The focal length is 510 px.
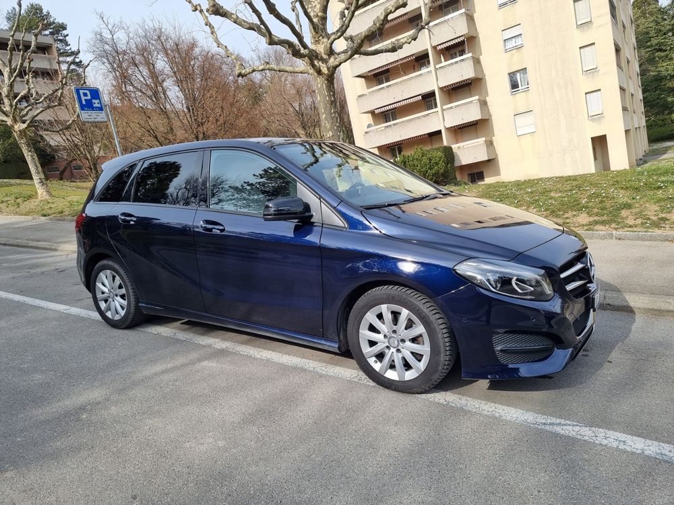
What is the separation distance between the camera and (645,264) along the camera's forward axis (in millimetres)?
5816

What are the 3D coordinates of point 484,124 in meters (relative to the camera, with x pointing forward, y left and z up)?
(32.59, -9.44, 8.15)

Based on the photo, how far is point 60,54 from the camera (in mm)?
60281

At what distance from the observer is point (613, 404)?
3.03m

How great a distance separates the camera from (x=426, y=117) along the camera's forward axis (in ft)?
112

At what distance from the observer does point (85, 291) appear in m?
7.12

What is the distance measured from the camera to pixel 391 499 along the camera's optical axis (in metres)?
2.38

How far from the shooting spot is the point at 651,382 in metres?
3.24

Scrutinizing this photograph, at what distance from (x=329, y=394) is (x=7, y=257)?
1046 centimetres

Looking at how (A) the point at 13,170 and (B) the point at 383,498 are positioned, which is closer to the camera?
(B) the point at 383,498

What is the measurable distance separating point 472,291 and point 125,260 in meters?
3.38

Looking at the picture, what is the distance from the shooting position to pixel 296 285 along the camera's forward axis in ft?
12.1

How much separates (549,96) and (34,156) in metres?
26.2

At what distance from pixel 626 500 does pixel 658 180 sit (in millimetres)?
8637

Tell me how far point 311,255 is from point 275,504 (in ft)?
5.45

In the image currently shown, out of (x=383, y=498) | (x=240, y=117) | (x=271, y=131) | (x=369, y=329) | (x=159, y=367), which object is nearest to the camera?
(x=383, y=498)

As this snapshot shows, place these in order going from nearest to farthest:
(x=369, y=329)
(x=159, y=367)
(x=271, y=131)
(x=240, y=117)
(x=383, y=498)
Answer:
(x=383, y=498), (x=369, y=329), (x=159, y=367), (x=240, y=117), (x=271, y=131)

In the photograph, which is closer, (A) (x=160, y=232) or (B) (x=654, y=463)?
(B) (x=654, y=463)

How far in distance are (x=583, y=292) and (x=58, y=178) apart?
182 feet

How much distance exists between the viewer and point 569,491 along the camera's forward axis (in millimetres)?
2316

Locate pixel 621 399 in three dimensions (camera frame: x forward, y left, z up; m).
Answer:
(3.07, -1.71, -0.88)

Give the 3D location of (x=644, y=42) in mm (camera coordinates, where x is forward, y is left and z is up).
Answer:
(51812, -31198, 21288)

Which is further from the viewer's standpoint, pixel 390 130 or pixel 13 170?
pixel 13 170
